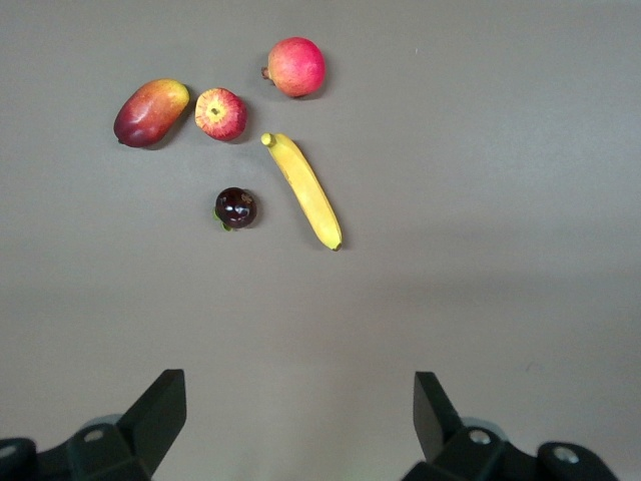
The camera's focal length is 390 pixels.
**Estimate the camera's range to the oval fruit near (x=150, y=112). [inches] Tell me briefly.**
The oval fruit near (x=150, y=112) appears at a camera distance of 21.2 inches.

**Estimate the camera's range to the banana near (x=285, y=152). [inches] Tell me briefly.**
The banana near (x=285, y=152) appears at a camera distance of 21.1 inches.

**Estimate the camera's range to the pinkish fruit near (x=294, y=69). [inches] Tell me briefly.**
The pinkish fruit near (x=294, y=69) appears at a camera distance of 20.1 inches.

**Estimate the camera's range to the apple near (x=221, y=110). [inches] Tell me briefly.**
The apple near (x=221, y=110) appears at a camera distance of 20.7 inches.

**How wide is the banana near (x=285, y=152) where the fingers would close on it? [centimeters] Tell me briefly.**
The width of the banana near (x=285, y=152) is 3.6 centimeters.

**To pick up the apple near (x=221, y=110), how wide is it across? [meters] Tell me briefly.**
The real width of the apple near (x=221, y=110) is roughly 0.069 meters.

